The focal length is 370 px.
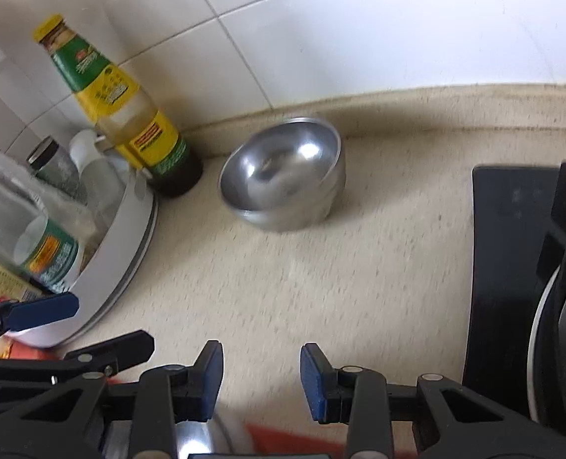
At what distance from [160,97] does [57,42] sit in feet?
0.501

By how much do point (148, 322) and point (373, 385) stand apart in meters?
0.301

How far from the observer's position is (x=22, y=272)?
326 mm

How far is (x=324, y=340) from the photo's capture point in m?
0.257

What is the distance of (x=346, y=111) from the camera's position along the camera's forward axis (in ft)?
1.162

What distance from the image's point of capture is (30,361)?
13.0 centimetres

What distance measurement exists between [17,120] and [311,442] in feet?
2.146

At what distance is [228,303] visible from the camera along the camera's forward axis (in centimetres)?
31.4

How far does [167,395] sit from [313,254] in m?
0.239

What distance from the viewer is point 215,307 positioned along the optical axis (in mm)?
316

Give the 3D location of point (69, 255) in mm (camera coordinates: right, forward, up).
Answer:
(-212, 324, -22)

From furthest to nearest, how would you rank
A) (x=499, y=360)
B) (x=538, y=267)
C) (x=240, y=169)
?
(x=240, y=169), (x=538, y=267), (x=499, y=360)

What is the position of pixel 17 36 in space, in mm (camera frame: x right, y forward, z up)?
(-347, 353, 274)

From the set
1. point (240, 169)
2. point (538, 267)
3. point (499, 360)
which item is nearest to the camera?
point (499, 360)

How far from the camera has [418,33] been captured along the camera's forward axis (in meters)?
0.274

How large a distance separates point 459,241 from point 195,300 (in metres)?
0.233

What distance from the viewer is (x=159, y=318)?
33.5cm

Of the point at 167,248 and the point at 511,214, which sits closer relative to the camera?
the point at 511,214

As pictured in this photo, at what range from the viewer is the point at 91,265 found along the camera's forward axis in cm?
34.0

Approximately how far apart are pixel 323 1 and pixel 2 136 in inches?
21.59

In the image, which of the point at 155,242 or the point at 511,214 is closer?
the point at 511,214

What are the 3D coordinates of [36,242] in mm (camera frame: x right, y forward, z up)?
(-231, 294, -7)

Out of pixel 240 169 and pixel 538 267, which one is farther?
pixel 240 169
